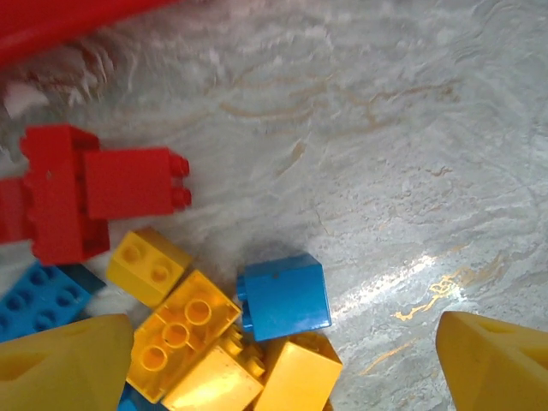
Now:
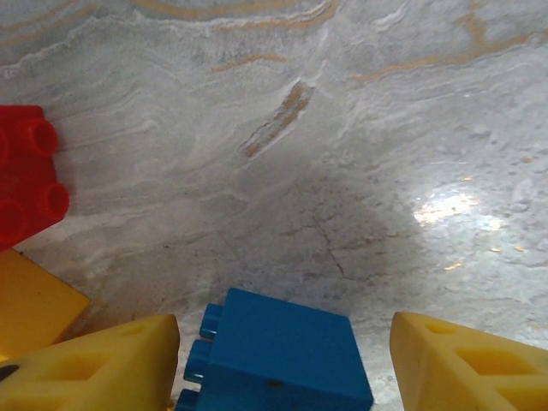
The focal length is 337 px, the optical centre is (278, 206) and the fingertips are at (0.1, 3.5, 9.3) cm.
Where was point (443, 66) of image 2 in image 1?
[360, 133]
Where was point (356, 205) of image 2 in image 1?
[331, 196]
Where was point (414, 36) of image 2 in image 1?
[347, 121]
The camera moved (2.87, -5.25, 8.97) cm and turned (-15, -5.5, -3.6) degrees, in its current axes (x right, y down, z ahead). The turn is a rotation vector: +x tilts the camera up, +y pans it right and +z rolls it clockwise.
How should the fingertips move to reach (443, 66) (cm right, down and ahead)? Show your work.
In image 1: (360, 133)
Lens distortion: small
Without the rotation = (360, 133) rotated by (15, 5.5, 3.6) degrees = (413, 36)
Parallax in x = 413 - 443 = -30 px
Pixels from centre = 413 - 278 = 135 px
Depth = (focal length * move right - pixels from centre * move ahead) / parallax = (337 * 2.87 - 135 * 8.97) / (-30) = (967.19 - 1210.95) / (-30) = -243.76 / (-30) = 8.1 cm
Right of the camera = (x - centre x) * depth / focal length = (443 - 278) * 8.1 / 337 = 4.0 cm
Down from the camera = (y - centre y) * depth / focal length = (66 - 206) * 8.1 / 337 = -3.4 cm
From the fingertips = (right, down, depth) - fingertips = (4.0, -3.4, 8.1) - (0.1, 3.5, 9.3) = (3.9, -6.9, -1.2) cm
Would the fingertips close on that exact spot? no
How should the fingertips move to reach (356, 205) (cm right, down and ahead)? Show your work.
In image 1: (331, 196)
Lens distortion: small
Without the rotation = (331, 196) rotated by (15, 5.5, 3.6) degrees = (371, 108)
Parallax in y = 108 - 205 = -97 px
Pixels from centre = 108 - 206 = -98 px
Depth = (focal length * move down - pixels from centre * move ahead) / parallax = (337 * (-5.25) - (-98) * 8.97) / (-97) = (-1769.25 - (-879.06)) / (-97) = -890.19 / (-97) = 9.2 cm
Right of the camera = (x - centre x) * depth / focal length = (356 - 278) * 9.2 / 337 = 2.1 cm
Down from the camera = (y - centre y) * depth / focal length = (205 - 206) * 9.2 / 337 = 0.0 cm
From the fingertips = (right, down, depth) - fingertips = (2.1, 0.0, 9.2) - (0.1, 3.5, 9.3) = (2.0, -3.5, -0.1) cm
Would the fingertips close on that exact spot? no
